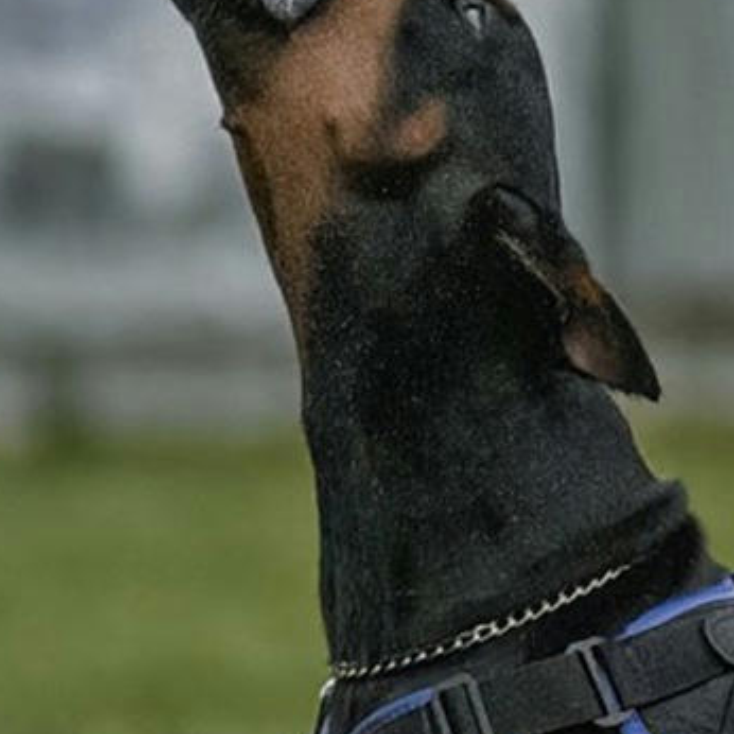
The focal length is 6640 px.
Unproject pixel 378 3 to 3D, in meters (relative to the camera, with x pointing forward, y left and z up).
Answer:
(7.21, -0.01, 0.39)

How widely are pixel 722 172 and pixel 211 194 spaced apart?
3.58 metres

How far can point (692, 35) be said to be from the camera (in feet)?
106

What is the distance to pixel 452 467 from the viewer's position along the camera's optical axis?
710 centimetres

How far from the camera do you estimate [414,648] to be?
278 inches

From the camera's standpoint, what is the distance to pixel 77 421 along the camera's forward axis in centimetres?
2968

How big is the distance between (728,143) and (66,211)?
3.83m

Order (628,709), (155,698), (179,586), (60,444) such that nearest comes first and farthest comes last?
1. (628,709)
2. (155,698)
3. (179,586)
4. (60,444)

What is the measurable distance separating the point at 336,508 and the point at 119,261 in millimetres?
22723

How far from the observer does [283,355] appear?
2969 cm

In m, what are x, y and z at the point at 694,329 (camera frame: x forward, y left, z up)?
(30.56, -1.51, 0.17)

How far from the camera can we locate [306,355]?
7.23m

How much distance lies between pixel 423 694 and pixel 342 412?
39cm

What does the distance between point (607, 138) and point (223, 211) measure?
272 centimetres

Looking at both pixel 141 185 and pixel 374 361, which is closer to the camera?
pixel 374 361

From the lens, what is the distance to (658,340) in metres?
30.3

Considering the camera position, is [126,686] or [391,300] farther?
[126,686]

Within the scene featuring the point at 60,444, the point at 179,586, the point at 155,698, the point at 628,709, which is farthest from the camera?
the point at 60,444

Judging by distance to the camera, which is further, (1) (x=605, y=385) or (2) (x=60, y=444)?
(2) (x=60, y=444)

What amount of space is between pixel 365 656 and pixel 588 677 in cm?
38

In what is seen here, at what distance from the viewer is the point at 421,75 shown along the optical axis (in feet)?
23.5

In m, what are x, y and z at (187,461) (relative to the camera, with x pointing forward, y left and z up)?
(28.18, 0.76, -0.40)

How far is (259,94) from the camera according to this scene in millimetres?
7159
